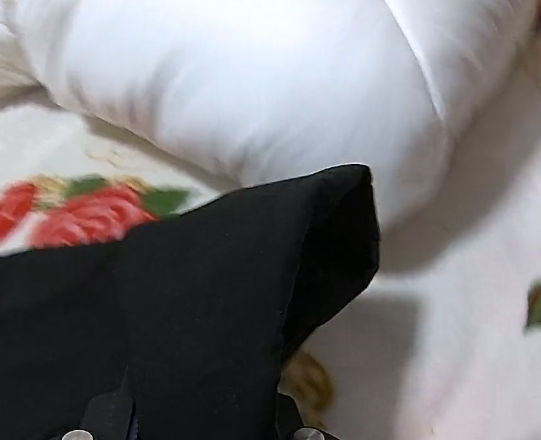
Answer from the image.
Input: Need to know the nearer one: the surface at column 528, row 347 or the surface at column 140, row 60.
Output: the surface at column 528, row 347
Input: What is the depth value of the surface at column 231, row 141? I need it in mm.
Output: approx. 218 mm
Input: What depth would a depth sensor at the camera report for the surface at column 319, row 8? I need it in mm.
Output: approx. 188 mm
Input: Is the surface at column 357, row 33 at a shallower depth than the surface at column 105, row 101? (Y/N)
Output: Y
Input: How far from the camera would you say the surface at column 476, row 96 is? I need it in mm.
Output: approx. 210 mm
